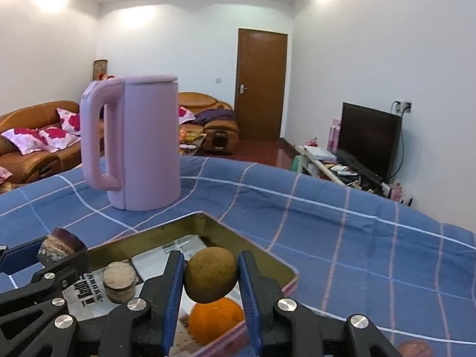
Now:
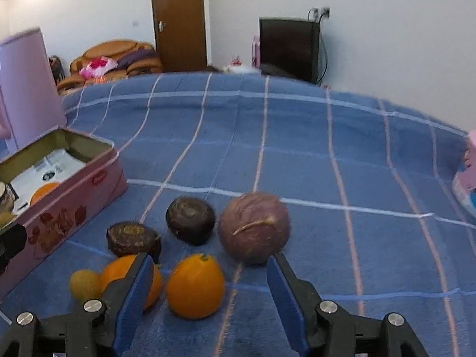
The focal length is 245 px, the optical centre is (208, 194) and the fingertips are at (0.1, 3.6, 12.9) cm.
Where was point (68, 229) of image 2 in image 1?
[235, 352]
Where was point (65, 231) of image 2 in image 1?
[234, 353]
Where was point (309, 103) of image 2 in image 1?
[427, 236]
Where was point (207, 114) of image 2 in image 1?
[344, 233]
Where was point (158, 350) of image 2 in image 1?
out of view
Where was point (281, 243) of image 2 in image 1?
out of view
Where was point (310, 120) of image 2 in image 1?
[426, 253]
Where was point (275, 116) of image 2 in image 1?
[401, 246]
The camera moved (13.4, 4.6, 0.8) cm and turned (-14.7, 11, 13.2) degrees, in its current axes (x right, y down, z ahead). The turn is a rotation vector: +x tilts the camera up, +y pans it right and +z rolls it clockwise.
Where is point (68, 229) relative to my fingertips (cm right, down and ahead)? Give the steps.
Match in image 1: (235, 352)
Lens distortion: too large to triangulate
Depth ≈ 19.0 cm
Right of the camera ≈ -12.4 cm
Down from the camera ≈ 3.1 cm
From the fingertips = (right, down, depth) - fingertips = (-12.4, 3.1, 19.0) - (0.1, 3.6, 12.9) = (-12.5, -0.5, 6.1) cm
Between the fingers? no
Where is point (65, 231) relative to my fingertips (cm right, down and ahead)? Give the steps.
Match in image 1: (234, 353)
Lens distortion: too large to triangulate
Depth ≈ 18.7 cm
Right of the camera ≈ -12.6 cm
Down from the camera ≈ 3.2 cm
From the fingertips = (right, down, depth) - fingertips = (-12.6, 3.2, 18.7) - (0.1, 3.6, 12.9) = (-12.7, -0.4, 5.8) cm
Between the fingers? no
